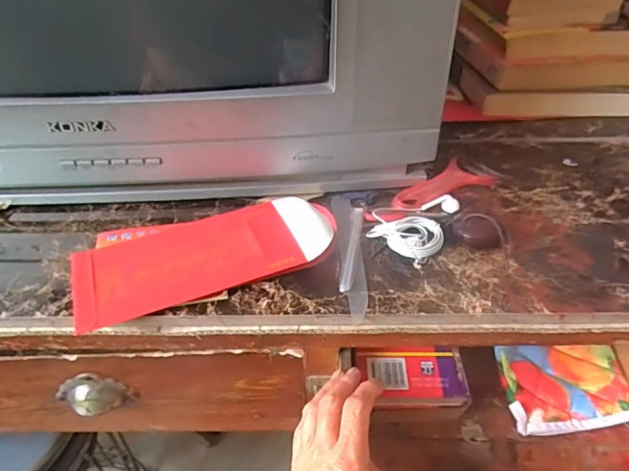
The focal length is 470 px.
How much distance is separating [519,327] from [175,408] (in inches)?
13.31

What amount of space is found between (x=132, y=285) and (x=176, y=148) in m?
0.130

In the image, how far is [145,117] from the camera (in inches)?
15.23

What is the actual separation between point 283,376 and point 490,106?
15.61 inches

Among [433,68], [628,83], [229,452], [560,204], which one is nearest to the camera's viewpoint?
[433,68]

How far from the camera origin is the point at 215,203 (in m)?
0.444

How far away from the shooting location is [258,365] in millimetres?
437

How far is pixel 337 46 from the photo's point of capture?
36.8 centimetres

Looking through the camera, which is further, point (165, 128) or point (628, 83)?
point (628, 83)

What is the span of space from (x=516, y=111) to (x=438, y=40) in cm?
24.6

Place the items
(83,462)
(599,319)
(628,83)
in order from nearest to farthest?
(599,319), (628,83), (83,462)

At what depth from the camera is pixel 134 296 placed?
1.109ft

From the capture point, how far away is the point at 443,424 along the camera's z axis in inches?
18.41

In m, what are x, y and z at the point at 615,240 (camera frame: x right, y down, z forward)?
(0.257, 0.004, 0.400)

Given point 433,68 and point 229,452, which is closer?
point 433,68

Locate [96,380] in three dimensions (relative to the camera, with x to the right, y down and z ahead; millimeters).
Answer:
(-206, 137, 441)

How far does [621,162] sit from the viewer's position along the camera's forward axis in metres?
0.496

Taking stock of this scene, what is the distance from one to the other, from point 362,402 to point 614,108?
496 mm

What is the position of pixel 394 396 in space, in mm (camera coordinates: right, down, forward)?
(75, 150, 434)

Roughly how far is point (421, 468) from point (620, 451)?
0.649 ft

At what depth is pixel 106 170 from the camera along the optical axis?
0.417m

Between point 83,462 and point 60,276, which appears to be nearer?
point 60,276

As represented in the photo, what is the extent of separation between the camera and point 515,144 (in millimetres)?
527
